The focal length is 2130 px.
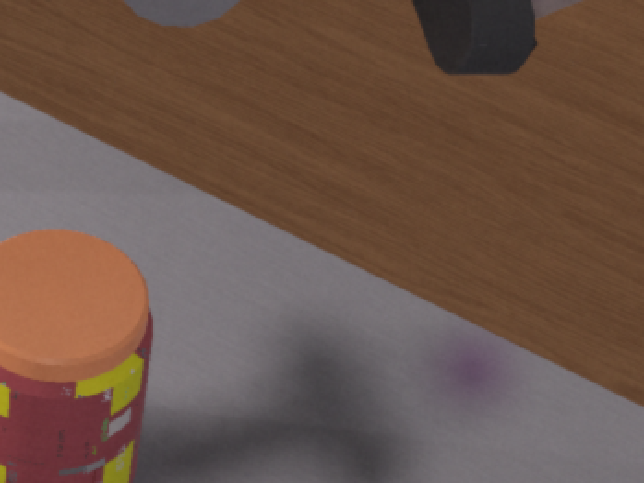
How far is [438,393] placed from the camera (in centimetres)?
105.9

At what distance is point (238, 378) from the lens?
3.437ft

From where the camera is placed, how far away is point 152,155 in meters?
2.28

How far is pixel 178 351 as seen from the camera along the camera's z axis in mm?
1054
